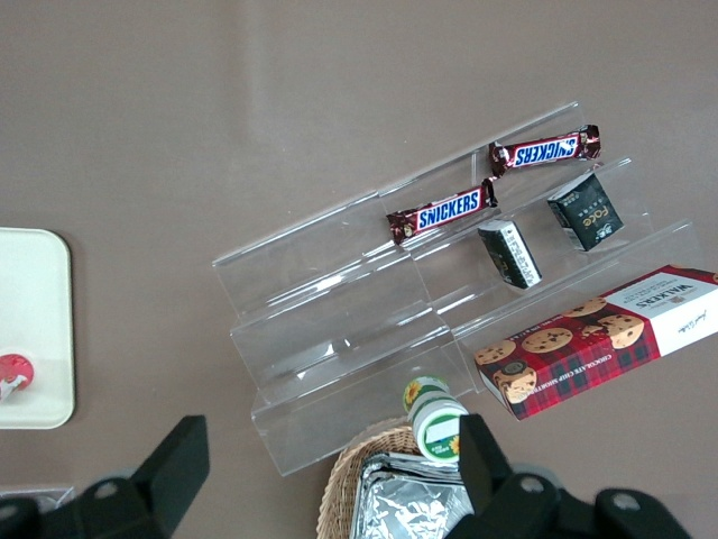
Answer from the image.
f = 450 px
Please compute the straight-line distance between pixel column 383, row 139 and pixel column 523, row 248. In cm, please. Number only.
22.6
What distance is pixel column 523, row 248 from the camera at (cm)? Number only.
46.0
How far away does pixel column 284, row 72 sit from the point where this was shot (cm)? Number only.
54.8
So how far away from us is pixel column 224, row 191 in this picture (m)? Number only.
0.560
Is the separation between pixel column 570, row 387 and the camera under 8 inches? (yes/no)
no
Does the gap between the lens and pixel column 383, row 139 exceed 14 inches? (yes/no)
yes
